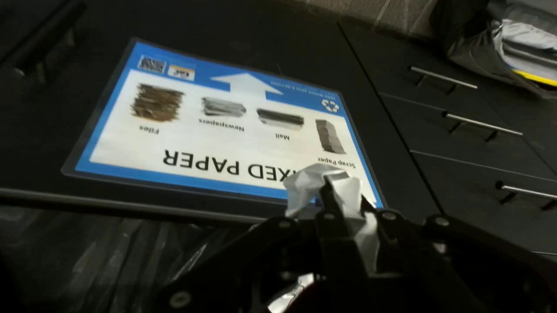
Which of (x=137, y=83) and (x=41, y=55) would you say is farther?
(x=137, y=83)

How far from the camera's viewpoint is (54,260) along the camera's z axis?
34.3 cm

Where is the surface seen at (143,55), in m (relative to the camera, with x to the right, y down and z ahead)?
(-0.159, -0.120, 0.372)

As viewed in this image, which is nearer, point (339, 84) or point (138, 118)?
point (138, 118)

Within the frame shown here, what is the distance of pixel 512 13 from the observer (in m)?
0.68

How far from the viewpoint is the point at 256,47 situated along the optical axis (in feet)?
1.62

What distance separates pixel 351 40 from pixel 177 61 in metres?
0.41

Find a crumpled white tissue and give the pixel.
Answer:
(300,186)

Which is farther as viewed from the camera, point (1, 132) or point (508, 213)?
point (508, 213)

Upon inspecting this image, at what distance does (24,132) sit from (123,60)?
0.464ft

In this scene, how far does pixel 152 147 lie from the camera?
27.9 centimetres

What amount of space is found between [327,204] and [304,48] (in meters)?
0.47

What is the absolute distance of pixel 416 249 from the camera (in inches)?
3.83

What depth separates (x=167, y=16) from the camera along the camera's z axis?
0.47 m

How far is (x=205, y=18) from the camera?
50.4 cm

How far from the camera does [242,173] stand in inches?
11.53

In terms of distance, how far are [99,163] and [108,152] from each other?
13 mm

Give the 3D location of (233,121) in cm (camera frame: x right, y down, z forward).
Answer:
(-4.9, -4.0, 34.2)
